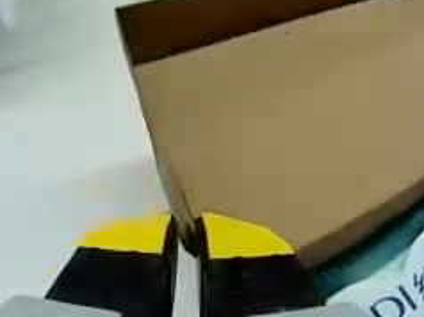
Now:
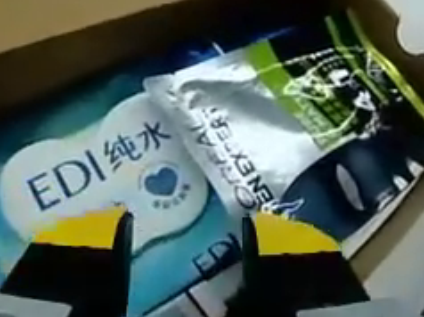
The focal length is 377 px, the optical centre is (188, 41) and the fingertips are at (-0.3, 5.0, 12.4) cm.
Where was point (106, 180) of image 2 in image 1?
[417, 309]
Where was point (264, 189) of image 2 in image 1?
out of view
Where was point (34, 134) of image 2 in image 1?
[345, 277]
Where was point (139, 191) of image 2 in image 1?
out of view
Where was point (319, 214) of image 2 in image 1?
out of view
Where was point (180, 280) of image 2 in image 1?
out of view
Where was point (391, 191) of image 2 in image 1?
out of view
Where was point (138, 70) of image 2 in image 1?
out of view
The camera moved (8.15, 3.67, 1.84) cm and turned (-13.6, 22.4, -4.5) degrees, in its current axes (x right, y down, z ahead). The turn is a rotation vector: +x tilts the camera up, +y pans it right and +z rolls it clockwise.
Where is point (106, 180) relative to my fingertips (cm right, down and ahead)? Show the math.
Match in image 1: (417, 309)
Lens distortion: too large to triangulate
Depth by eye ≈ 16.5 cm
Right of the camera ≈ -3.9 cm
Down from the camera ≈ 6.5 cm
Offset = (right, down, depth) − fingertips = (-3.9, 6.5, 16.5) − (-0.3, 5.0, 12.4) = (-3.6, 1.5, 4.1) cm
If I closed now, would that point be between the fingertips? no
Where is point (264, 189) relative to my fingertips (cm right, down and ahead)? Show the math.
Match in image 1: out of view, so can't triangulate
Depth by eye ≈ 15.8 cm
Right of the camera ≈ 3.4 cm
Down from the camera ≈ 6.6 cm
Offset = (right, down, depth) − fingertips = (3.4, 6.6, 15.8) − (-0.3, 5.0, 12.4) = (3.7, 1.6, 3.4) cm
If I closed now, would that point be between the fingertips? no
